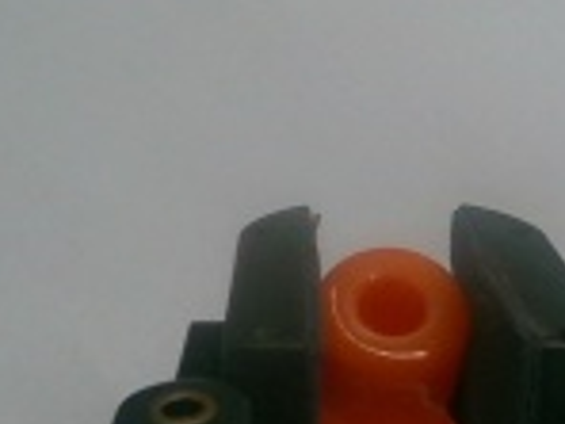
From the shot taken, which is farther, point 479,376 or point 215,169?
point 215,169

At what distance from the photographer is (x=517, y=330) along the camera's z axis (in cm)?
7.6

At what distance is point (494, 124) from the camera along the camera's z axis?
223 mm

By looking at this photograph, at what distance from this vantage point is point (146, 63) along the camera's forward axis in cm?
24.7

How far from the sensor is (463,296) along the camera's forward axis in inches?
3.71

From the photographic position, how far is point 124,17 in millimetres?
264

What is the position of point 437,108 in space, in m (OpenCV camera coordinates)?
(0.043, -0.028, 0.229)

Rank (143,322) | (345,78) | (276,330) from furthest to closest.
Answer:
(345,78)
(143,322)
(276,330)

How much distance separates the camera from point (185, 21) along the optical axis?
0.262 m

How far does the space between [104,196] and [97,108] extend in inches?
1.39

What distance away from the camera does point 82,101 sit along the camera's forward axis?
23.6cm

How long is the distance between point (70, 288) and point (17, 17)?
0.377 feet

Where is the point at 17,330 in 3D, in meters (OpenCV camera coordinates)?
(-0.058, 0.026, 0.182)

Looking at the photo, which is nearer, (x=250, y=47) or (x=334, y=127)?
(x=334, y=127)

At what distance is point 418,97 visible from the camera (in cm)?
23.3

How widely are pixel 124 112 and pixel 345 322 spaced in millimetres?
154

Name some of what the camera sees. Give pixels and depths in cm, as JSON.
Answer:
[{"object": "orange bottle", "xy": [383, 330], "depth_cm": 9.7}]

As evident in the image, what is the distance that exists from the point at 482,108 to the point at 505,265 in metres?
0.148
